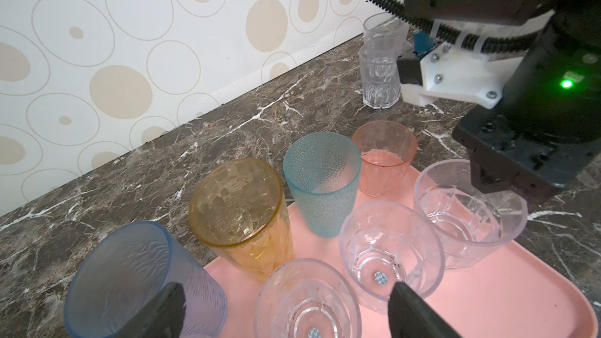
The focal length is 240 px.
<question>From which side should air be blown at the frosted tumbler at (x=137, y=259) to move it away from the photo's middle, left or right?</question>
<answer>right</answer>
<question>Reading the camera's view from left to right, is the gripper reached after the frosted tumbler at (x=137, y=259)?</question>
<answer>yes</answer>
